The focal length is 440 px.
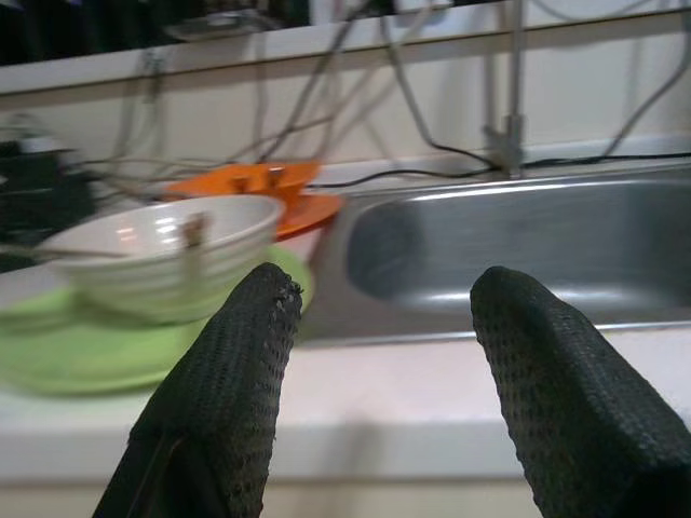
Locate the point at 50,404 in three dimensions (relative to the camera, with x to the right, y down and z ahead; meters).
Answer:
(-0.170, 0.084, 0.250)

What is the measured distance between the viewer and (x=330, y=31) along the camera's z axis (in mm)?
622

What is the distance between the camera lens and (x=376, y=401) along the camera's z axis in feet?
0.73

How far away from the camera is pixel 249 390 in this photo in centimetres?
6.5

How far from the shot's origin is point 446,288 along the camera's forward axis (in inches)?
25.99

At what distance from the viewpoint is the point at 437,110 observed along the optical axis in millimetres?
682

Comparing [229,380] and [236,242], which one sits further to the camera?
[236,242]

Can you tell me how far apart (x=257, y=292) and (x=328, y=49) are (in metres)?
0.63

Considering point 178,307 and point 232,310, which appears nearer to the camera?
point 232,310

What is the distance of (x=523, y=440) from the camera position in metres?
0.08

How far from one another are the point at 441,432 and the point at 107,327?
0.24m

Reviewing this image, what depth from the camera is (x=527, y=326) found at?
0.08 meters

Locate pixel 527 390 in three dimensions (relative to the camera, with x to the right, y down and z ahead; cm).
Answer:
(3.1, 2.3, 7.4)

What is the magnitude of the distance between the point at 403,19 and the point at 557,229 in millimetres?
367

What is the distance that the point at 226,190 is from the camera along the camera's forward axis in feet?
1.95
